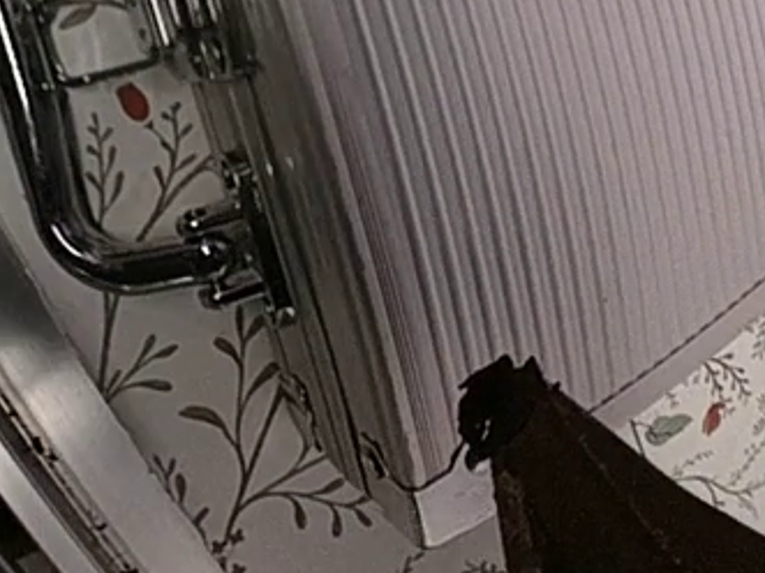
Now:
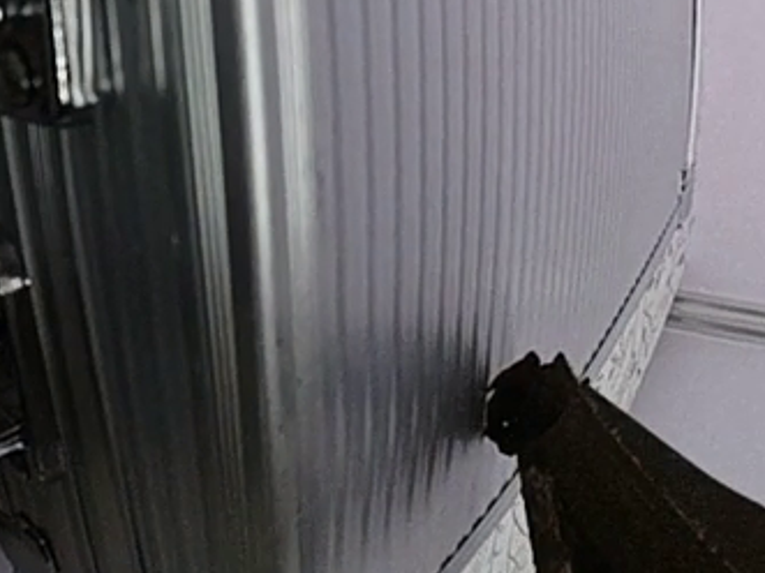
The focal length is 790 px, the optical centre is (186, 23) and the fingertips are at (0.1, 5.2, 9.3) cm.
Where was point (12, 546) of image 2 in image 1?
[294, 410]
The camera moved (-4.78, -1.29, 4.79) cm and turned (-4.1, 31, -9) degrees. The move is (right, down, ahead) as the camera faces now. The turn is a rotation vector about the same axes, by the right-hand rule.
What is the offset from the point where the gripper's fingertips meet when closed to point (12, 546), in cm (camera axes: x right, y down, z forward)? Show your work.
In image 1: (294, 410)
Lens distortion: too large to triangulate
Depth by eye ~ 10.5 cm
Right of the camera ~ -2.8 cm
Down from the camera ~ 8.4 cm
Offset = (right, down, depth) - fingertips = (-2.8, 8.4, 10.5) - (0.1, 5.2, 9.3) = (-2.9, 3.2, 1.2) cm
Between the fingers? no
